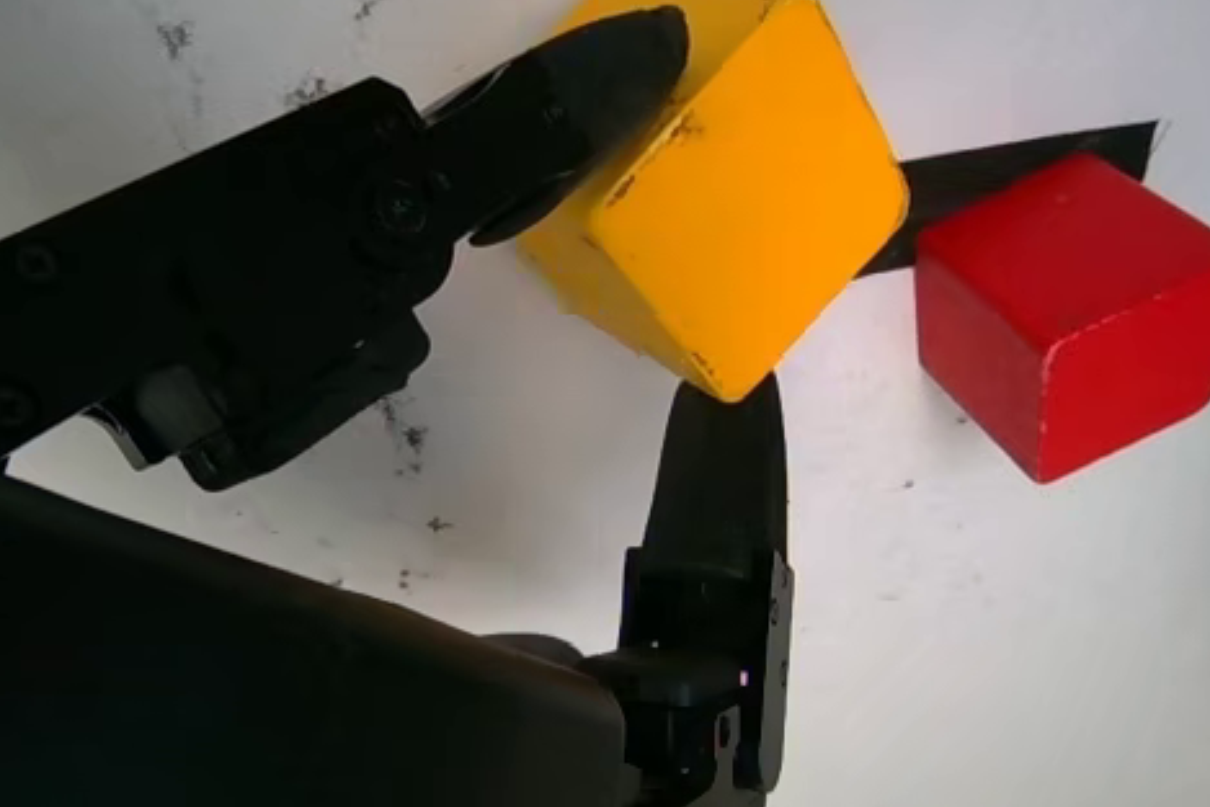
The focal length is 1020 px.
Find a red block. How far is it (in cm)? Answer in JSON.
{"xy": [1079, 297], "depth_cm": 20.9}
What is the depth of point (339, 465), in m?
0.23
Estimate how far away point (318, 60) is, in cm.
17.5
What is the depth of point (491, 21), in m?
0.18
